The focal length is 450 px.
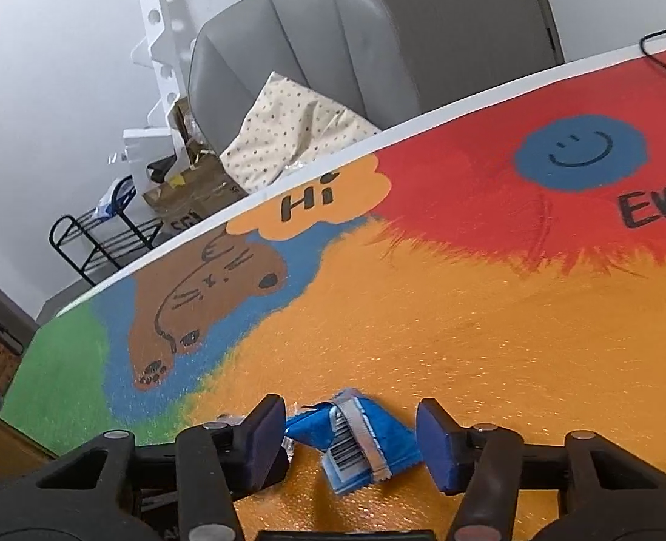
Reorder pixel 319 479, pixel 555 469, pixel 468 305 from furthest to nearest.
pixel 468 305 → pixel 319 479 → pixel 555 469

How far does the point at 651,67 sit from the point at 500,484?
0.40 m

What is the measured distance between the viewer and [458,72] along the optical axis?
1708 mm

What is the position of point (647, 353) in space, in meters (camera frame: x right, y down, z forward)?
(0.134, 0.034, 0.158)

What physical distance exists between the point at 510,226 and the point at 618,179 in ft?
0.26

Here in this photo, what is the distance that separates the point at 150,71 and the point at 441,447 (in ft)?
6.44

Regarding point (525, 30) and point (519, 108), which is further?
point (525, 30)

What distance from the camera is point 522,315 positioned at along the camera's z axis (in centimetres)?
20.6

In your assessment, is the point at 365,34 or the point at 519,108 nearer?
the point at 519,108

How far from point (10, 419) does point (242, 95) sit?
767 mm

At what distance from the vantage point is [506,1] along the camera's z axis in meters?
1.48

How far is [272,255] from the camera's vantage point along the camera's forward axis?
348 millimetres

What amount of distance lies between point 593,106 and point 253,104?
76.8 cm

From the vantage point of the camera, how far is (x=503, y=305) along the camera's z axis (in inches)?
8.49

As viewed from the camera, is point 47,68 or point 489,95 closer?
point 489,95

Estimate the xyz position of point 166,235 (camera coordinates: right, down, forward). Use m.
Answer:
(-0.800, -0.177, 2.081)

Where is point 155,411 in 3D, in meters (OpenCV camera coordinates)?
(-0.124, 0.096, 0.287)

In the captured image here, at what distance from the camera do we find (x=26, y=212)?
2116mm

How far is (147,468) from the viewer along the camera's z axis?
0.278ft

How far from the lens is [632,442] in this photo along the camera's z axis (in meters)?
0.14

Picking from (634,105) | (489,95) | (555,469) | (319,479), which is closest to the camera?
(555,469)

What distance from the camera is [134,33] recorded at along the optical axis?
1549 mm

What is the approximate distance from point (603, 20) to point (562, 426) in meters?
1.48
